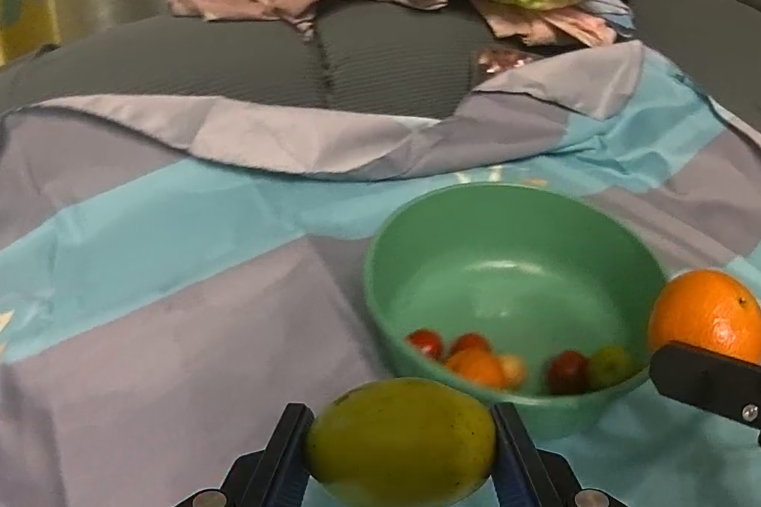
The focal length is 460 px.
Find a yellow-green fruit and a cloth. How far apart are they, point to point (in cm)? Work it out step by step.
Yellow-green fruit: at (396, 445), depth ~ 9.6 cm
Cloth: at (88, 334), depth ~ 29.3 cm
Gap in the image plane ~ 24.0 cm
Depth gap = 29.3 - 9.6 = 19.7 cm
Distance = sqrt(gap in the image plane**2 + depth gap**2) = sqrt(24.0**2 + 19.7**2) = 31.0 cm
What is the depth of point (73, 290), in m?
0.36
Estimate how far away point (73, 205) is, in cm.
42.8
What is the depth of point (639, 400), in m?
0.29
